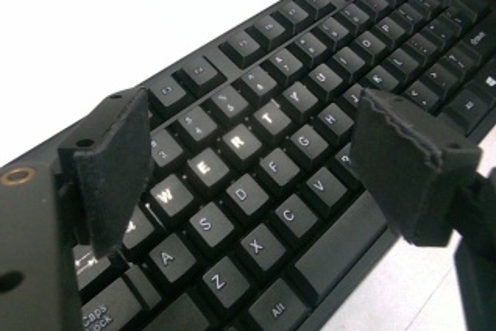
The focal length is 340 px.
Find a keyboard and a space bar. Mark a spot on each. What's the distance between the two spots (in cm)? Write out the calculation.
Keyboard: pixel (258, 238), depth: about 13.0 cm
Space bar: pixel (325, 264), depth: about 12.9 cm
Difference in the image plane: about 2.7 cm
Depth difference = 13.0 - 12.9 = 0.1 cm
Straight-line distance = sqrt(difference in the image plane^2 + depth difference^2) = sqrt(2.7^2 + 0.1^2) = 2.7 cm
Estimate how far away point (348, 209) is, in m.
0.140
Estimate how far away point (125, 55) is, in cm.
18.9
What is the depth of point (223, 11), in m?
0.213
